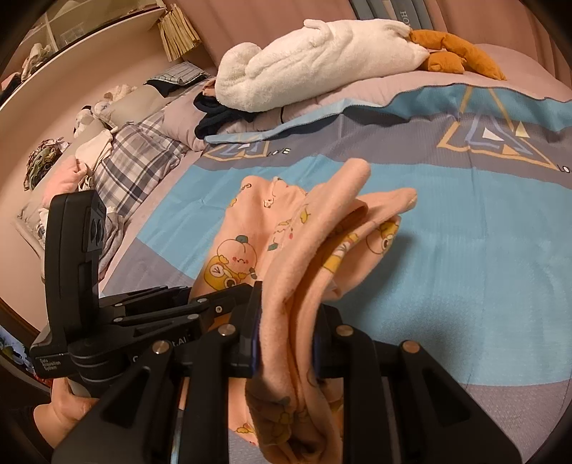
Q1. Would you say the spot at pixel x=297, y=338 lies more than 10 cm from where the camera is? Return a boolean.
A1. False

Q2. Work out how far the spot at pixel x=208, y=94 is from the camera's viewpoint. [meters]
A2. 0.515 m

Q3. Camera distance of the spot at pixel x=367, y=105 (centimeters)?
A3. 32.1 cm

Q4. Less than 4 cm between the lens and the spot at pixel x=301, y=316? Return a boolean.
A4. False

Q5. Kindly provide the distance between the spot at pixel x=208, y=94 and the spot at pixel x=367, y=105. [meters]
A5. 0.456 m

